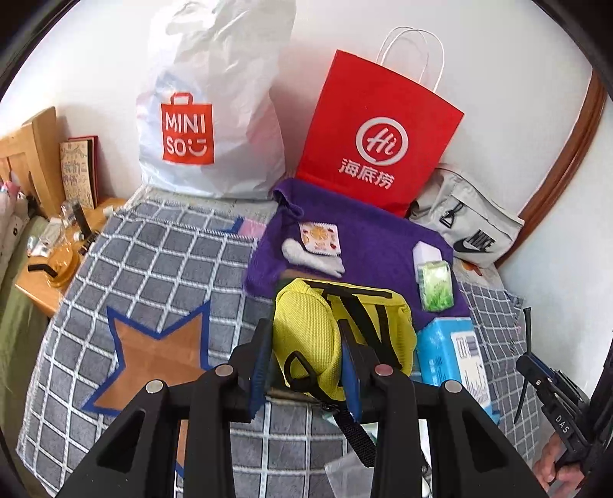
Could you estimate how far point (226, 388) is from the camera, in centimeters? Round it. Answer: It's roughly 7 cm from the lens.
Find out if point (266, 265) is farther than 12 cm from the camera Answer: Yes
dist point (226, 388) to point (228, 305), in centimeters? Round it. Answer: Somewhere around 20 cm.
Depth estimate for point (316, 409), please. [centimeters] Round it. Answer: Estimated at 21 cm.
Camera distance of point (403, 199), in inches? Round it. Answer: Estimated at 16 in.
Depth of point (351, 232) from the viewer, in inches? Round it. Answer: It's about 15 in away.
